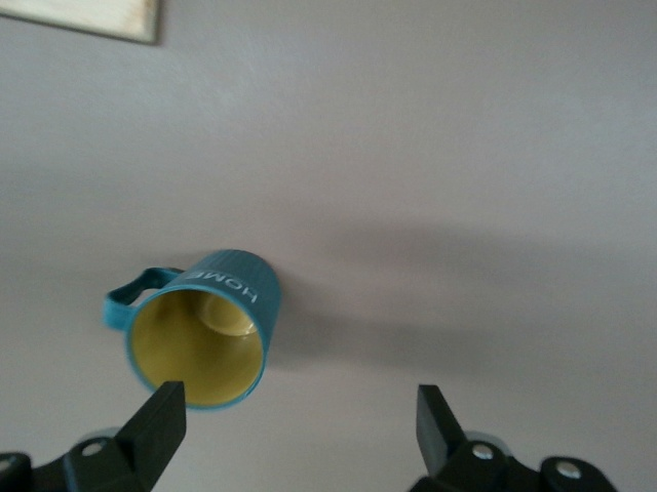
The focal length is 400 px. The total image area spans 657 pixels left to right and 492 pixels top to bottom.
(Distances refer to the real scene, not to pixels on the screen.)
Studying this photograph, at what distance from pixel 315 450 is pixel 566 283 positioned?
0.854 feet

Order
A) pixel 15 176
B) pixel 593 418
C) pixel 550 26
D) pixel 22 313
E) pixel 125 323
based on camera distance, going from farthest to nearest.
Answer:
1. pixel 593 418
2. pixel 22 313
3. pixel 15 176
4. pixel 550 26
5. pixel 125 323

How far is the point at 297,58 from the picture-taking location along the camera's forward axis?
27.9 centimetres

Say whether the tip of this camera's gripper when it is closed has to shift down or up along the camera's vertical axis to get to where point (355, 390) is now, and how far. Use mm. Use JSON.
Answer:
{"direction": "down", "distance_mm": 64}

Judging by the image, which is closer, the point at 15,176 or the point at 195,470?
the point at 15,176

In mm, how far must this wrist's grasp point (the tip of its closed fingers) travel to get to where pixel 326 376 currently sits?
185

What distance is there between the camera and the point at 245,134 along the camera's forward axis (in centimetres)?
29.2

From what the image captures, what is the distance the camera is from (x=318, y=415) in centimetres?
35.0

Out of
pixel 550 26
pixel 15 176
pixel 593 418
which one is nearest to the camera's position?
pixel 550 26

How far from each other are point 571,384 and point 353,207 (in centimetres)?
24.7

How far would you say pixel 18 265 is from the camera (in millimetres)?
316

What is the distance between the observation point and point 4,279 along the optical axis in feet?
1.046

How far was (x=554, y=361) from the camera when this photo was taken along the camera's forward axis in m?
0.337

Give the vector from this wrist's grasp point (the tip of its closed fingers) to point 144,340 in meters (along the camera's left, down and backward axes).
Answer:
(0.107, -0.001, -0.086)

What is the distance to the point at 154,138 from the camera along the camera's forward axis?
292mm

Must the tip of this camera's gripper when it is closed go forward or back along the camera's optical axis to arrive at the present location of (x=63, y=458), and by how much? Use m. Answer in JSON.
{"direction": "back", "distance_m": 0.061}

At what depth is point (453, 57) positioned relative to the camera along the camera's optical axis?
0.278 m

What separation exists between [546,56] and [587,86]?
0.038 m

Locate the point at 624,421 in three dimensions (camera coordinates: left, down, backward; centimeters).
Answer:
(-26.2, 15.6, -35.2)

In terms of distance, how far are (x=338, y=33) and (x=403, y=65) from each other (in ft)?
0.167

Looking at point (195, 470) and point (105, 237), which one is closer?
point (105, 237)

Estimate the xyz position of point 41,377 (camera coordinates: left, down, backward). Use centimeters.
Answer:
(25.1, 11.3, -34.1)

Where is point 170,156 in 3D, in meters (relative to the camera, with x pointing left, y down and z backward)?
(0.120, -0.068, -0.295)

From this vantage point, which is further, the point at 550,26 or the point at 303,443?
the point at 303,443

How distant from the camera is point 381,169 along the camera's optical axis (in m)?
0.298

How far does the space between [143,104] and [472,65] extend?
9.37 inches

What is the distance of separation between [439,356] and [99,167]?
0.310 meters
